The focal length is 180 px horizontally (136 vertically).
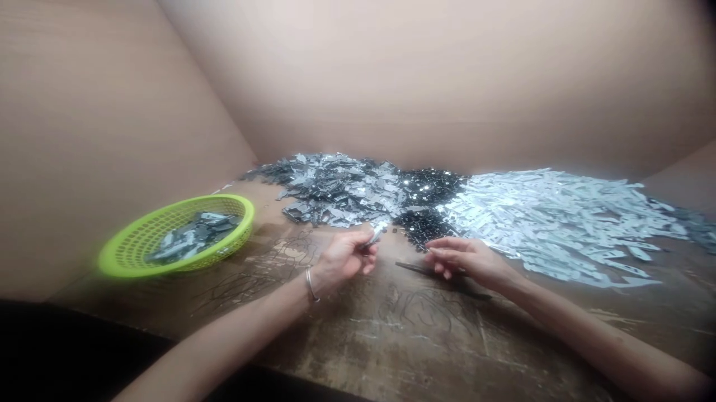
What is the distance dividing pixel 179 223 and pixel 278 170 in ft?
1.036

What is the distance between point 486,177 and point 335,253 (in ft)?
1.827

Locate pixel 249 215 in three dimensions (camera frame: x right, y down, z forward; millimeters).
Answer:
(-219, 41, 343)

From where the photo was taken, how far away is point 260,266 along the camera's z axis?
33.1 centimetres

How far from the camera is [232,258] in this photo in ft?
1.135

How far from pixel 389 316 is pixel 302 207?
13.31 inches

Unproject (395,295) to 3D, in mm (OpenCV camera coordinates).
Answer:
(53, 200, 277)

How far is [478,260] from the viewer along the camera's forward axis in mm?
230

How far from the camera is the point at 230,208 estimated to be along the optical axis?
42.0 centimetres

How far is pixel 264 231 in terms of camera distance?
0.404m

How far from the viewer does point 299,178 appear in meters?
0.529

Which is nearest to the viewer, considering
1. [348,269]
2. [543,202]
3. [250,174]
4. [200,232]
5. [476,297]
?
[348,269]

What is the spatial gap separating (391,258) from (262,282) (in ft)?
0.773

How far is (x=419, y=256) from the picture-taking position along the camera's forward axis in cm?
33.3

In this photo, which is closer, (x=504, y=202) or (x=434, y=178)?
(x=504, y=202)

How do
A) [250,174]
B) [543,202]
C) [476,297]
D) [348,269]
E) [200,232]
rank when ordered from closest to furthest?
[348,269] < [476,297] < [200,232] < [543,202] < [250,174]

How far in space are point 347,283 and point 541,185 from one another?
1.925 feet

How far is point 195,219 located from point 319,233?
11.65 inches

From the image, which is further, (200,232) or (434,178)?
(434,178)

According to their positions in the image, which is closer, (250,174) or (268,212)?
(268,212)

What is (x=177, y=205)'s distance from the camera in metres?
0.380

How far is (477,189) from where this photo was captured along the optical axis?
48.4cm

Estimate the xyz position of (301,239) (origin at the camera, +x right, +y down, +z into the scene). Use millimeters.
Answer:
(-131, 115, 379)
